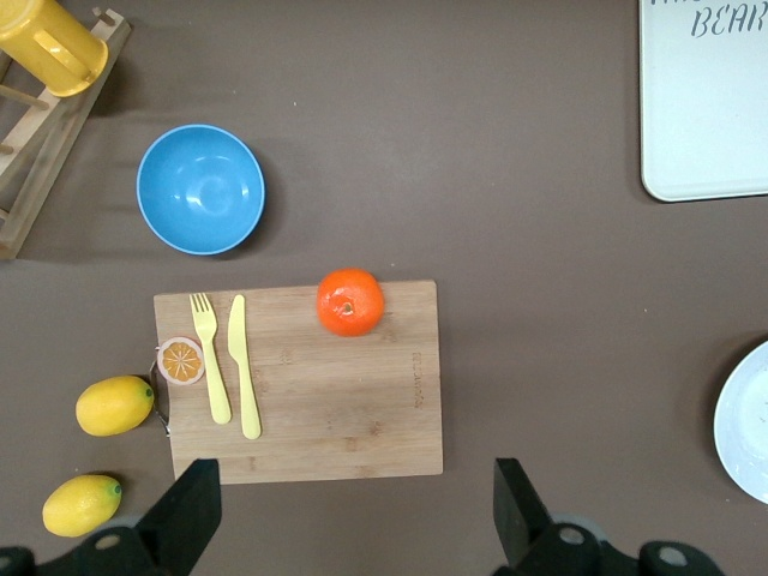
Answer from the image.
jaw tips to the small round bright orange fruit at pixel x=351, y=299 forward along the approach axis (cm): 32.3
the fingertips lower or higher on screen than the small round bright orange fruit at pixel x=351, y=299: lower
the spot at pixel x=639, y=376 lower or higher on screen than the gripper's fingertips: higher
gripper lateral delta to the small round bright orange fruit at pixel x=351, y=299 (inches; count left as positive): 1.1
